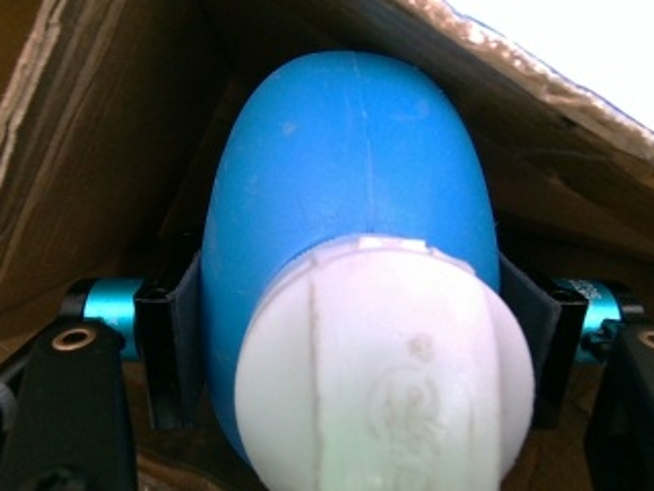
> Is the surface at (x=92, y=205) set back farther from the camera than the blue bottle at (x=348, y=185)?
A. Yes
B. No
A. Yes
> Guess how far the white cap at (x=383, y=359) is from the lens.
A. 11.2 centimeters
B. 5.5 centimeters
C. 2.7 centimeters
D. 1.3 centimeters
B. 5.5 centimeters
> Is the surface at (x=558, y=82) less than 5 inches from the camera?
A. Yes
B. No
A. Yes
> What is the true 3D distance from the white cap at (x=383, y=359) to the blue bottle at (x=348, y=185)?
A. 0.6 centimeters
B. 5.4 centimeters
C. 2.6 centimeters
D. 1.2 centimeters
C. 2.6 centimeters
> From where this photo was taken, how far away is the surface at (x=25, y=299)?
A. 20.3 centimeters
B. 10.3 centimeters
B. 10.3 centimeters
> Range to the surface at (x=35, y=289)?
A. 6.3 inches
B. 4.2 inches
B. 4.2 inches
